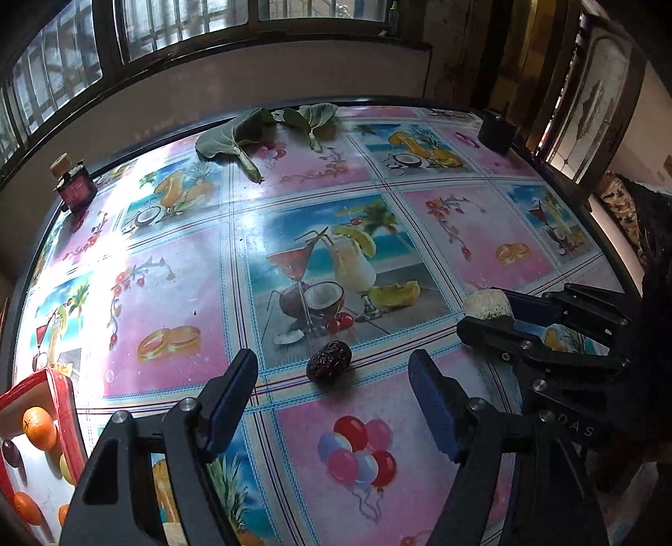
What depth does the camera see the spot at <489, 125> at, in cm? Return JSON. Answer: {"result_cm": 29.0}
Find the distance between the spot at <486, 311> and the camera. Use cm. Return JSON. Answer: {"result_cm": 13.2}
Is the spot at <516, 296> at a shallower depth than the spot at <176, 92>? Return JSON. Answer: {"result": true}
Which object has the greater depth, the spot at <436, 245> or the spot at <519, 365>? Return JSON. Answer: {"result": "spot at <436, 245>"}
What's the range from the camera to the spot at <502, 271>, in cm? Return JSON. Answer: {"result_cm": 18.4}
